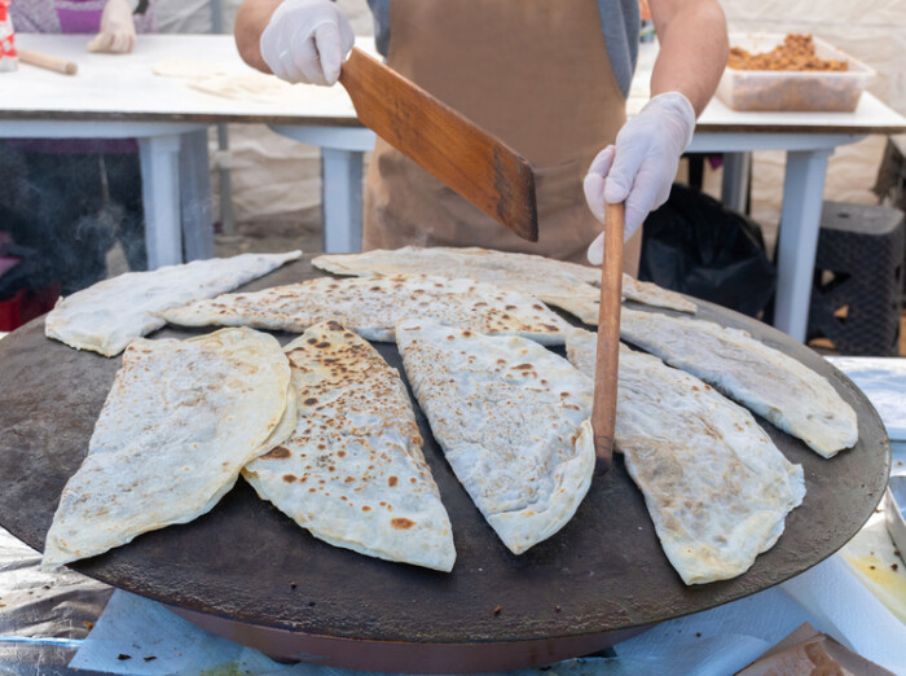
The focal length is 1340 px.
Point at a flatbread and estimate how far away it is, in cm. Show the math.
Pixel: (377, 306)
Edge pixels: (163, 314), (567, 325)
Size in pixels = sqrt((567 - 163)^2 + (325 - 314)^2) = 404 px
Physical size ≈ 41.1 cm
Distance from the camera = focal length * physical size / size in pixels = 1340 * 41.1 / 404 = 136.3 cm
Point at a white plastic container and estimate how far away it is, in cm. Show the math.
Pixel: (792, 80)
Edge pixels: (721, 78), (865, 84)
Size in pixels = sqrt((865 - 721)^2 + (84 - 78)^2) = 144 px
Physical size ≈ 23.0 cm
Distance from the camera = focal length * physical size / size in pixels = 1340 * 23.0 / 144 = 214.0 cm
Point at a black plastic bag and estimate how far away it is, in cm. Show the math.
Pixel: (707, 253)
Edge pixels: (649, 215), (773, 294)
Size in pixels = sqrt((773 - 649)^2 + (294 - 215)^2) = 147 px
Physical size ≈ 26.1 cm
Distance from the camera = focal length * physical size / size in pixels = 1340 * 26.1 / 147 = 237.9 cm
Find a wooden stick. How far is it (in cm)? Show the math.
Pixel: (607, 341)
Edge pixels: (602, 473), (615, 206)
Size in pixels = sqrt((615 - 602)^2 + (473 - 206)^2) = 267 px
Physical size ≈ 23.4 cm
Distance from the camera = focal length * physical size / size in pixels = 1340 * 23.4 / 267 = 117.4 cm
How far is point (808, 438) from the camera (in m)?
1.21
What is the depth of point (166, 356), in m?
1.27
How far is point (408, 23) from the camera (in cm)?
161.5
